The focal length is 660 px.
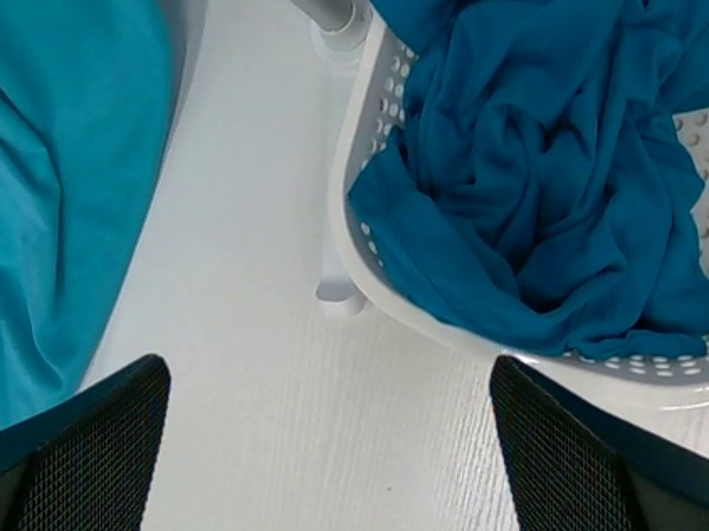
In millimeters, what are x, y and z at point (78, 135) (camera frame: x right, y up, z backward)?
(-212, 100, -498)

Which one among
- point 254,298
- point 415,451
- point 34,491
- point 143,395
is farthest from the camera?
point 254,298

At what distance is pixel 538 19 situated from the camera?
32.3 centimetres

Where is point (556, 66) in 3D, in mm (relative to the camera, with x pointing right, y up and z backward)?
(98, 97, -324)

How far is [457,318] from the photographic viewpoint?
308 millimetres

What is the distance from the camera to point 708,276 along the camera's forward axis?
0.360 m

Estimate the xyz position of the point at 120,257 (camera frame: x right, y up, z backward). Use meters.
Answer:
(-0.181, 0.006, -0.503)

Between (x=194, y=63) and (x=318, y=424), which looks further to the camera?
(x=194, y=63)

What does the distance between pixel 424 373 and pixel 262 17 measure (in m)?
0.277

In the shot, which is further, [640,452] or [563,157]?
[563,157]

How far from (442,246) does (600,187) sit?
82 mm

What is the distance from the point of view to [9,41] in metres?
0.435

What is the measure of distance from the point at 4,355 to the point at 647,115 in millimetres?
495

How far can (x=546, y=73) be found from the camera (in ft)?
1.067

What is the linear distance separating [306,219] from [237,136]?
0.084 meters

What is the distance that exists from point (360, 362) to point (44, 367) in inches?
10.27

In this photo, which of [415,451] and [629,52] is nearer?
[629,52]

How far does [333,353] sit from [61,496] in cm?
35.7

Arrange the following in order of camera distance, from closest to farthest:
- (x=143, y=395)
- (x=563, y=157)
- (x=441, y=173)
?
(x=143, y=395)
(x=563, y=157)
(x=441, y=173)

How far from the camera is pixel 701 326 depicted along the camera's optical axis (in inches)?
12.98

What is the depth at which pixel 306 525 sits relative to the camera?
44.7 cm

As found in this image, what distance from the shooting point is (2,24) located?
0.427 m

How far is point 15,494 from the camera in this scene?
0.077m
